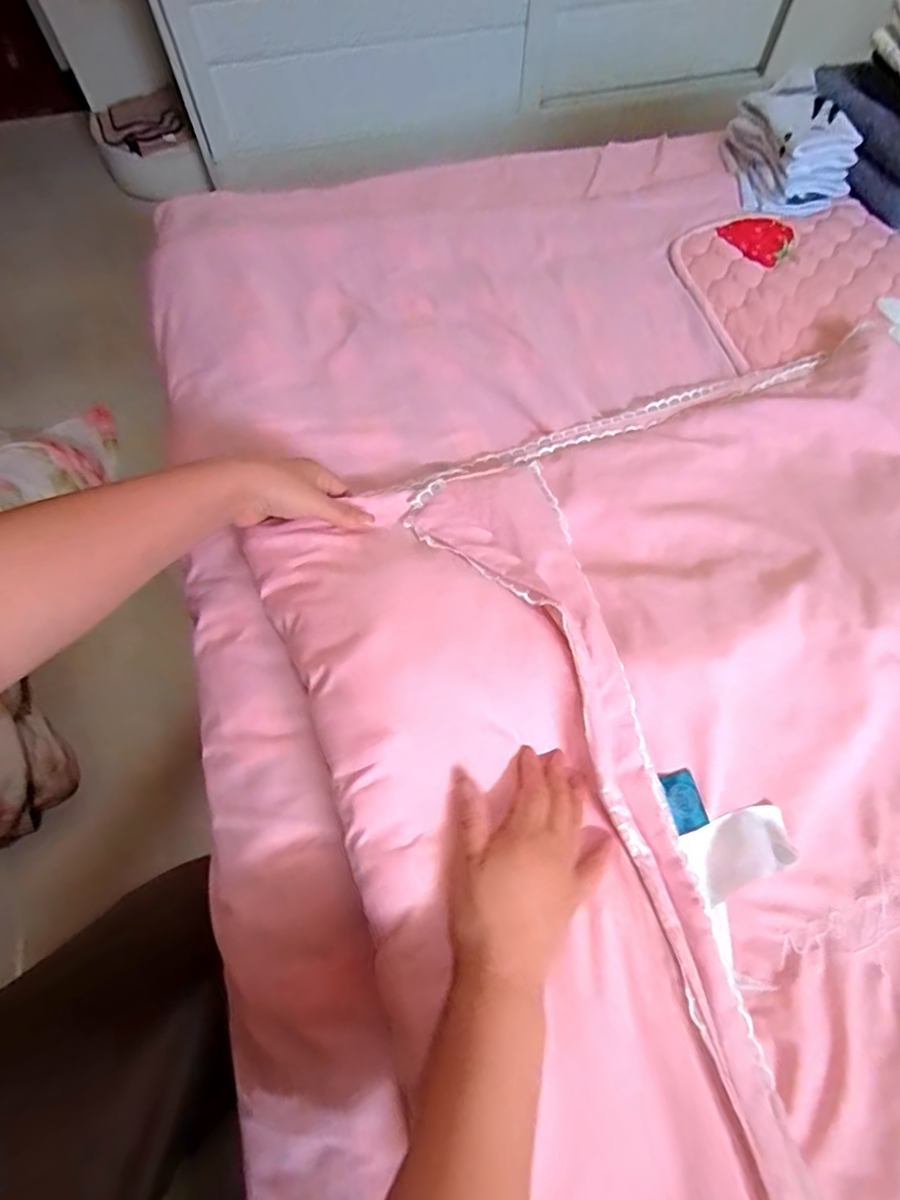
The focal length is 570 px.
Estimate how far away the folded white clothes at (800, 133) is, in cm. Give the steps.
Edges: (741, 204), (862, 138)
Physical size ≈ 18.4 cm
Apparent size = sqrt((862 - 741)^2 + (204 - 138)^2) = 138 px
Distance = focal length * physical size / apparent size = 570 * 18.4 / 138 = 76.0 cm
